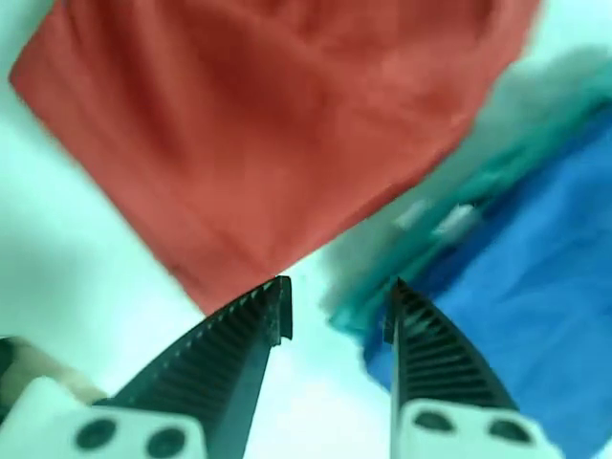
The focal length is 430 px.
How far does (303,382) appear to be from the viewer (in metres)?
0.19

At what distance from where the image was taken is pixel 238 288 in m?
0.17

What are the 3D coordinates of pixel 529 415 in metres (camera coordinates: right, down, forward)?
(0.089, 0.077, 0.179)

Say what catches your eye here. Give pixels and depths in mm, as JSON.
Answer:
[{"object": "red shirt", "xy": [288, 124], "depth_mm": 158}, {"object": "folded blue shirt", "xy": [535, 316], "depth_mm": 163}]

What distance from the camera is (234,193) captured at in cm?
16.0

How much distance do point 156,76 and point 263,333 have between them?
0.09 meters

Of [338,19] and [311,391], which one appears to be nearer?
[338,19]

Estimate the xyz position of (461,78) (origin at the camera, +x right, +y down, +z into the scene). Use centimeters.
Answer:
(5.7, -5.8, 16.7)

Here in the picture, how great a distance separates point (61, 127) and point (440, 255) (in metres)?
0.14

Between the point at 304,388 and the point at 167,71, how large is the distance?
13.8cm

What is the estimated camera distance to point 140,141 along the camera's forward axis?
14.6cm

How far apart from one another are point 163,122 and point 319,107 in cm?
5.5

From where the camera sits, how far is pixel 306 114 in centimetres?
15.9

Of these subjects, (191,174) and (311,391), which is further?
(311,391)

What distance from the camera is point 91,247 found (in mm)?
154

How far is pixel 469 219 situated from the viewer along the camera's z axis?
0.15 metres

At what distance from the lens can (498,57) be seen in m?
0.17
